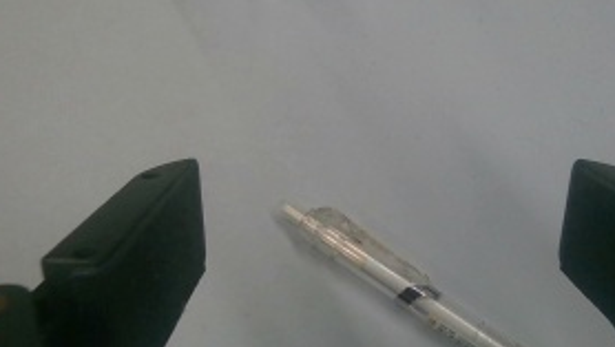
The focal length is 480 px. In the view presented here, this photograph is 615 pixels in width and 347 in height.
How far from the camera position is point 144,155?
0.642 feet

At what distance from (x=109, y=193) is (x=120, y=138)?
24 mm

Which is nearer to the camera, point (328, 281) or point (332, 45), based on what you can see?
point (328, 281)

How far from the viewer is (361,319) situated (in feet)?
0.562

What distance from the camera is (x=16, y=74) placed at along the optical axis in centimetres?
21.0

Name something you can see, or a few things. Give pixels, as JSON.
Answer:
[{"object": "clear-and-white pen", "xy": [436, 314]}]

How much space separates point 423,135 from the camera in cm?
20.2

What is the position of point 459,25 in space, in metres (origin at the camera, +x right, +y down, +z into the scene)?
(0.074, -0.072, 0.227)

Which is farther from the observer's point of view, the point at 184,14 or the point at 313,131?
the point at 184,14

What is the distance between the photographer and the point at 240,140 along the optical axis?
0.654 ft

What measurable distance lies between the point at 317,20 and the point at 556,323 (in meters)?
0.163

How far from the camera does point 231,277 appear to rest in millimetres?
177

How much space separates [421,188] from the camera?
0.630 feet

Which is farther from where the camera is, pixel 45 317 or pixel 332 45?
pixel 332 45

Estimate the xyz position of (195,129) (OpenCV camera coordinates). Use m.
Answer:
(-0.046, -0.018, 0.201)

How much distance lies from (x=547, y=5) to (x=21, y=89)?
249mm

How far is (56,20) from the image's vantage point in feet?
0.728

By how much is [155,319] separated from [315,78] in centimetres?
15.1
